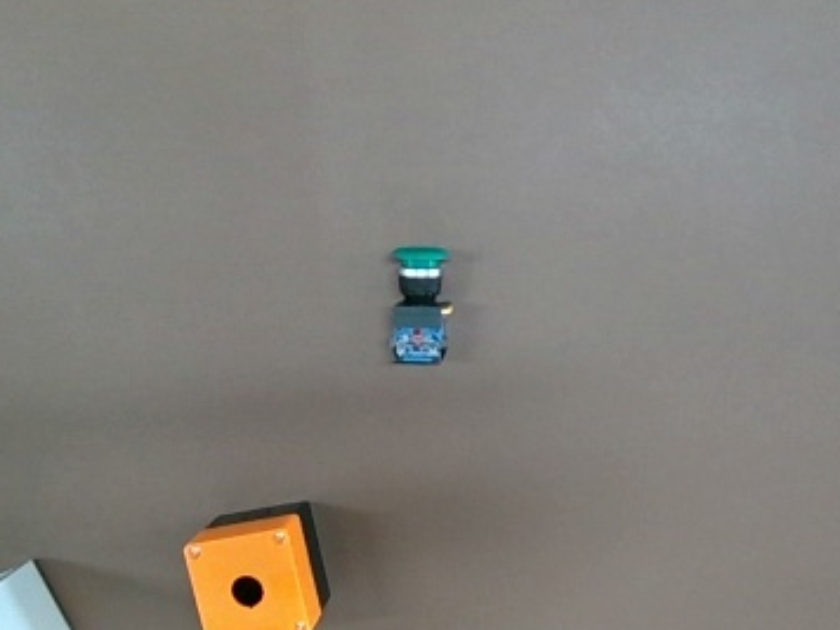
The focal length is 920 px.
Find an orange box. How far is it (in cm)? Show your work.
Location: (256, 562)
Opposite edges: (194, 590), (321, 565)
Size in pixels = √((321 - 194)² + (590 - 565)²) = 129 px
True size ≈ 8.5 cm
Distance from the camera = focal length · true size / size in pixels = 920 · 8.5 / 129 = 60.6 cm
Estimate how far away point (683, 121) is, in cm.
62.8
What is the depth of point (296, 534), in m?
0.62
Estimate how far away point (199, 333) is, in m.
0.65
